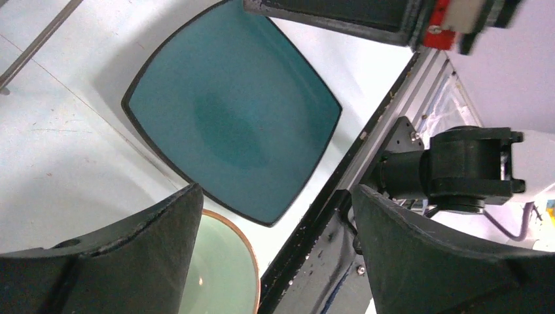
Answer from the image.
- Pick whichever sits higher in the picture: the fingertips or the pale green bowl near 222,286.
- The fingertips are higher in the picture.
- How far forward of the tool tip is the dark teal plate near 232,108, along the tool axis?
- 12.7 cm in the pointing direction.
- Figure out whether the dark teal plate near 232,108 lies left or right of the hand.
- Pretty sure it's left.
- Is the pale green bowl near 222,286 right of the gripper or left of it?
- Looks like left.
